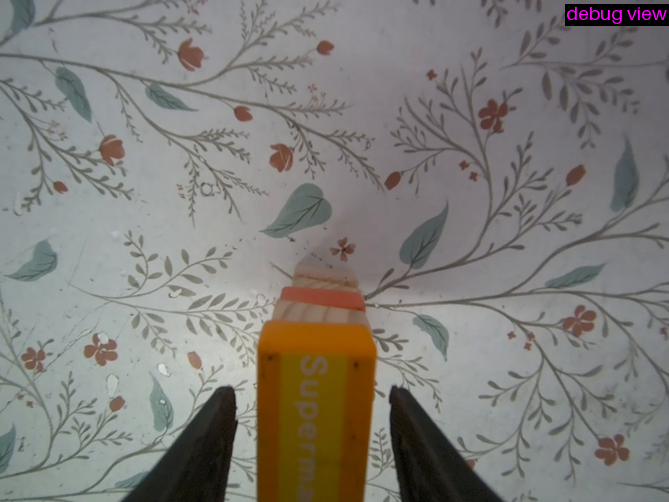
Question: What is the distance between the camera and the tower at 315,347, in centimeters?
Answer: 6.6

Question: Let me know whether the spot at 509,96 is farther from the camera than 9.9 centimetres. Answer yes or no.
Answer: yes

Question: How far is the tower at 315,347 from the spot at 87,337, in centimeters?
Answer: 14.1

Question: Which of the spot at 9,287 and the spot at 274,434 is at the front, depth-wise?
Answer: spot at 274,434

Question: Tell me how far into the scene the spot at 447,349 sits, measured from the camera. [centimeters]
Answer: 15.0

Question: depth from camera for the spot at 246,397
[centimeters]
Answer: 14.7

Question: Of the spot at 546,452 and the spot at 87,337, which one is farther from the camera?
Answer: spot at 546,452

